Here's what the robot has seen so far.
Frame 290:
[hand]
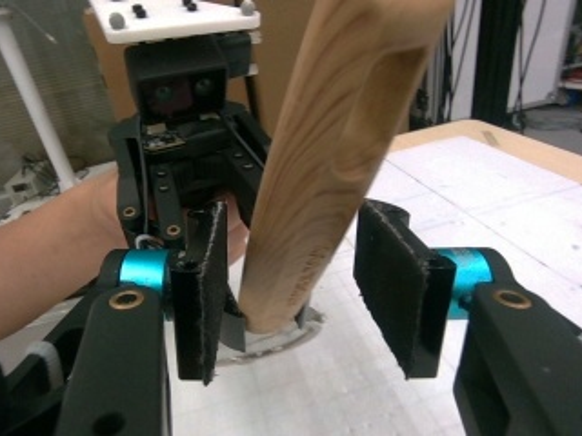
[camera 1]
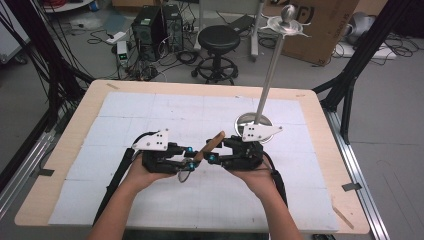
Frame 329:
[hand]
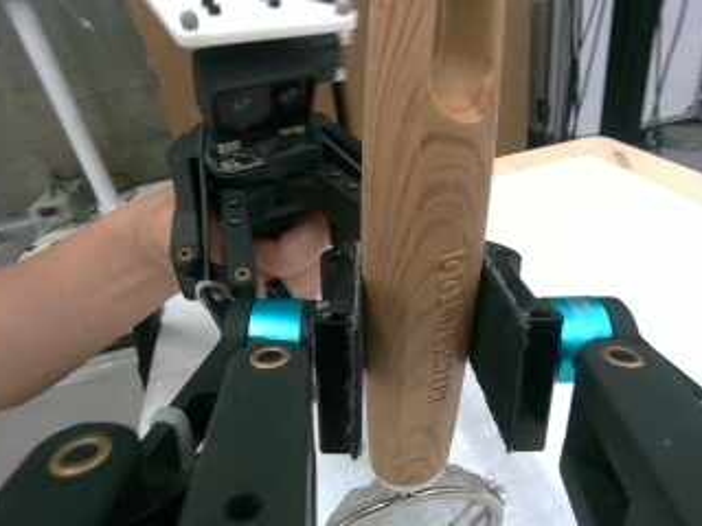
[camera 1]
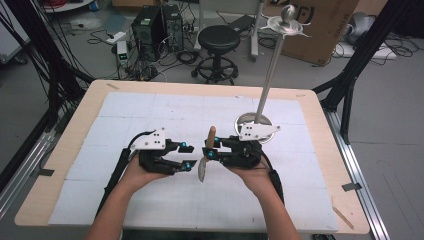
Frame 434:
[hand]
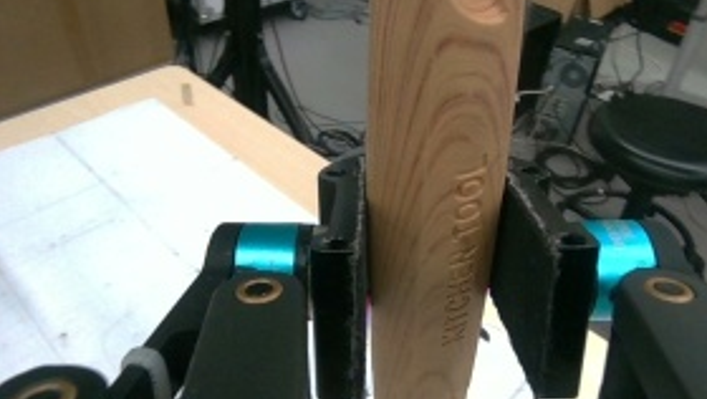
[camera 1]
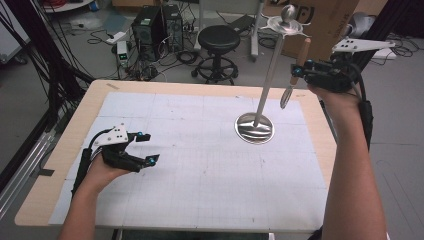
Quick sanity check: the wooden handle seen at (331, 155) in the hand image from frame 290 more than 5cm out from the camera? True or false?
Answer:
True.
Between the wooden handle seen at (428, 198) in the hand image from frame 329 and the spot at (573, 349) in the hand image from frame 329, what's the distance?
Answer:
Best guess: 3.4cm.
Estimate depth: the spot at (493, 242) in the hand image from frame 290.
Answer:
Around 38.0cm.
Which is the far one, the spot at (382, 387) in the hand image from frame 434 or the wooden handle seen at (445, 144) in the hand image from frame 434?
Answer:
That's the spot at (382, 387) in the hand image from frame 434.
